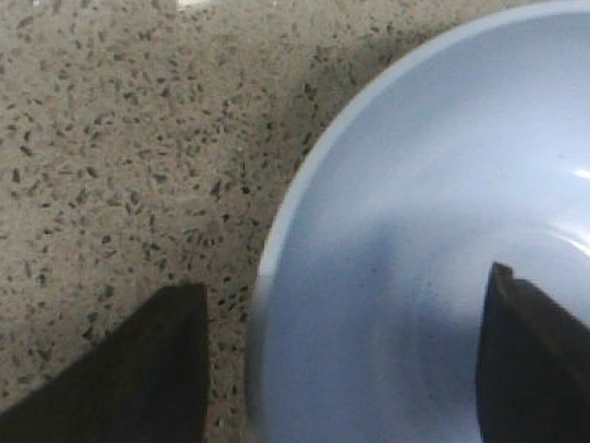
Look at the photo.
Determine whether pixel <500, 424> is positioned at a distance of less than 210 millimetres from the camera.
A: No
B: Yes
=> B
How far do you reckon pixel <401, 176> is from pixel <239, 167>?
A: 62 millimetres
B: 31 millimetres
C: 87 millimetres
D: 44 millimetres
=> D
Let me know the depth of pixel <401, 176>.
A: 591 millimetres
B: 85 millimetres
C: 162 millimetres
D: 309 millimetres
=> C
